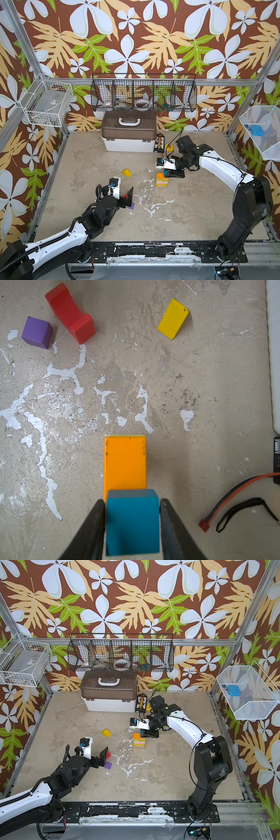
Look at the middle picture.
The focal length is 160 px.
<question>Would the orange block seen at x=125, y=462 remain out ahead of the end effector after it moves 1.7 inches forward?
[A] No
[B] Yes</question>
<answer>[A]</answer>
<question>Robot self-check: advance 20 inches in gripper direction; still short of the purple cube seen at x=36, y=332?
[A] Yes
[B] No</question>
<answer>[B]</answer>
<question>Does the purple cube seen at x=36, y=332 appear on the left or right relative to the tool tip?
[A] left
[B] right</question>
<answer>[A]</answer>
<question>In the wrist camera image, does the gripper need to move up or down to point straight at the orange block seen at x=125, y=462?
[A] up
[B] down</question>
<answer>[A]</answer>
